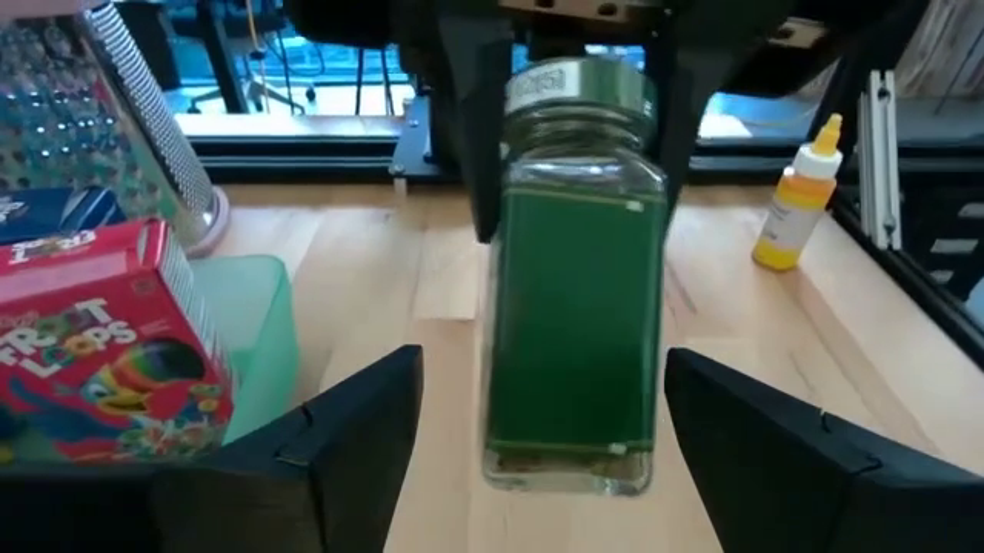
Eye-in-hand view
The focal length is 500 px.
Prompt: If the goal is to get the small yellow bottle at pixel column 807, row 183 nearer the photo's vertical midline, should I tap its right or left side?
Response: right

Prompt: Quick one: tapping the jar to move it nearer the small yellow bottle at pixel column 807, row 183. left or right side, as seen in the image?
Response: left

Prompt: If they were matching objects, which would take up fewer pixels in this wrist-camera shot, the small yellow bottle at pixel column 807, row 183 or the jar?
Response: the small yellow bottle

